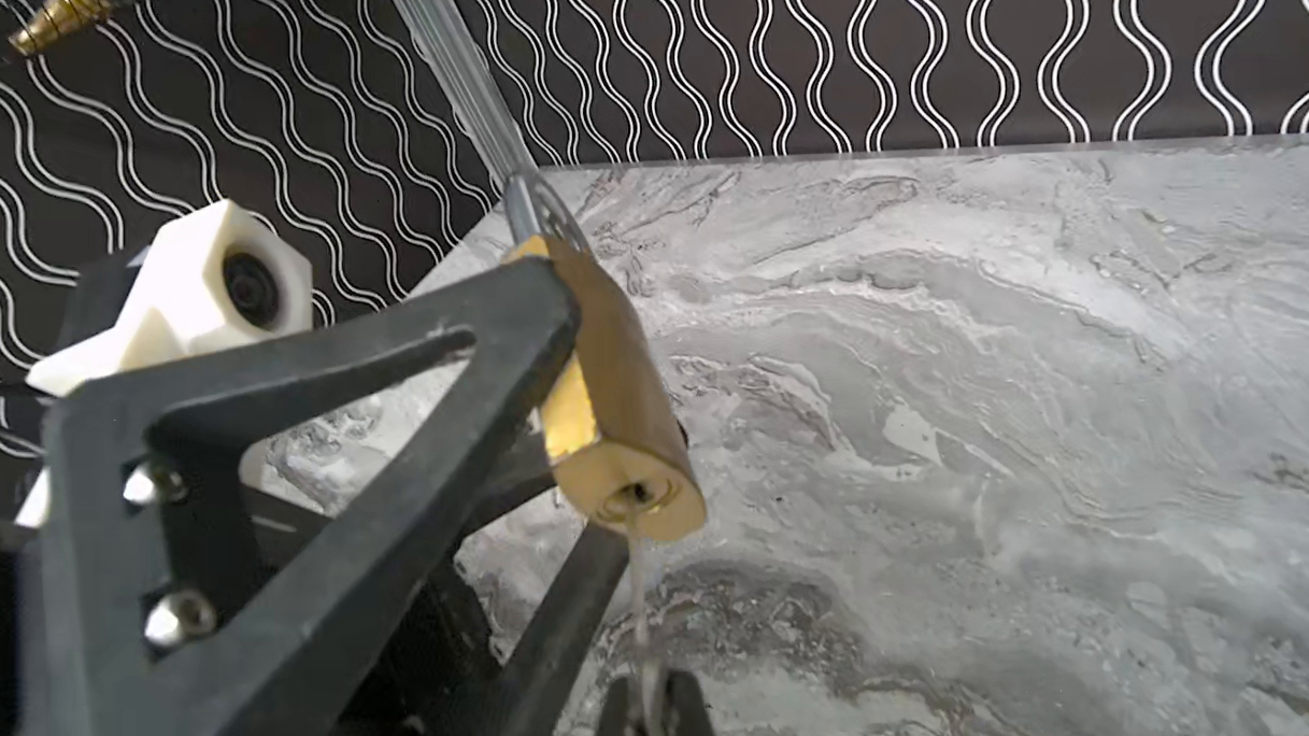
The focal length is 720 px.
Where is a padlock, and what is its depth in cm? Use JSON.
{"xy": [612, 427], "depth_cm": 10.5}
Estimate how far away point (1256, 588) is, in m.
0.243
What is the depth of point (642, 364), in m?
0.124
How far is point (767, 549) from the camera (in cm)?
32.5
